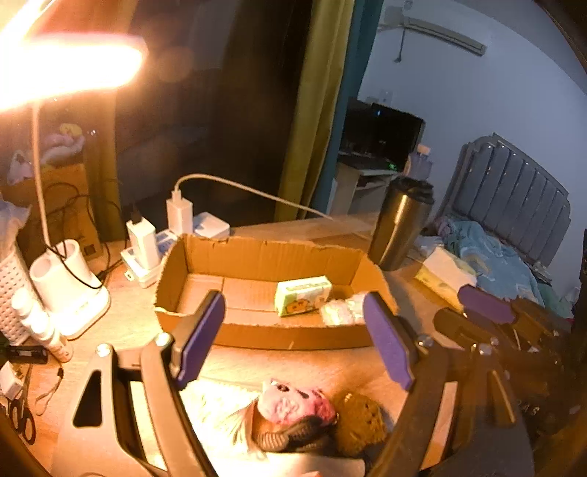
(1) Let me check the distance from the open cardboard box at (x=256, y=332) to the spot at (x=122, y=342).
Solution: 6.7 inches
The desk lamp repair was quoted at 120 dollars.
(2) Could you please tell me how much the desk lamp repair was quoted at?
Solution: 120 dollars
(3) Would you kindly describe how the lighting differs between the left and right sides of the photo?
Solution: The left side has a warm, overexposed glow from a lamp, while the right side looks cooler and bluer.
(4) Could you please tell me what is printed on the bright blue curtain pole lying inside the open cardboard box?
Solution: There is no blue curtain pole in the box; it holds a small green-and-white packet and a pale item beside it.
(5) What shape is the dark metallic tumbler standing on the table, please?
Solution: Roughly cylindrical
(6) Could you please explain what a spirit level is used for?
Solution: A spirit level is used to check whether a surface is perfectly horizontal or vertical.
